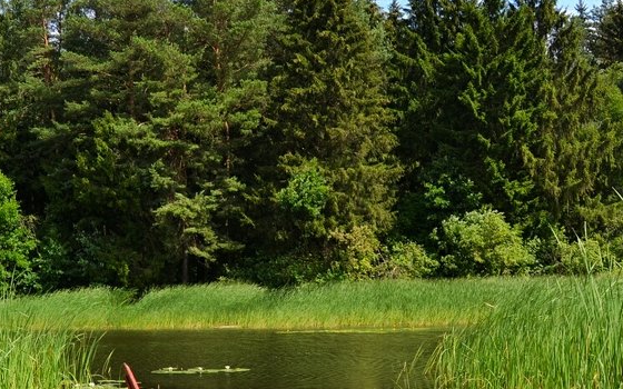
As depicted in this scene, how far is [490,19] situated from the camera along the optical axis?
36733mm

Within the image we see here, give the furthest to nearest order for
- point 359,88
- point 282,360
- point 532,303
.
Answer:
point 359,88, point 282,360, point 532,303

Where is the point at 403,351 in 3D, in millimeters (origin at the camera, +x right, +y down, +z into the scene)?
(1635, 2830, 17596)

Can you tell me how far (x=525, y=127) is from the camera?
33552 millimetres

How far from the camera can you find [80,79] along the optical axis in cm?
3501

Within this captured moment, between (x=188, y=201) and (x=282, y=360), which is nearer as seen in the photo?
(x=282, y=360)

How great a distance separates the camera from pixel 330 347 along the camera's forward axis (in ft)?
61.6

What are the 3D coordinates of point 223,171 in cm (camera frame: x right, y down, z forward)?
(-315, -81, 3457)

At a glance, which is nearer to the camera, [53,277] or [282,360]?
[282,360]

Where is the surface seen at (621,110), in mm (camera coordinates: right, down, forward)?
(11040, -2968, 36550)

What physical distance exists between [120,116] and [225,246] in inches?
231

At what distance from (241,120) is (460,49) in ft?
26.3

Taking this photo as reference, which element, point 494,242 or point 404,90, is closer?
point 494,242

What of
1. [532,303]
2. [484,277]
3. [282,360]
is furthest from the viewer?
[484,277]

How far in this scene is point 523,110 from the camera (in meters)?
33.8

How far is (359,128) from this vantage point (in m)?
33.1

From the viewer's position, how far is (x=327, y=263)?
105 feet

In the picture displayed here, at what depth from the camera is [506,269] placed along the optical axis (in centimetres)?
3006

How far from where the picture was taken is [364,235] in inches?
1251

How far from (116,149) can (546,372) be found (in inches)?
1003

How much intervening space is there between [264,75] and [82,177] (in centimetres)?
799

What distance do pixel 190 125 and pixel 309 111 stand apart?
3.98 m

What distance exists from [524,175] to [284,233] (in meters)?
8.46
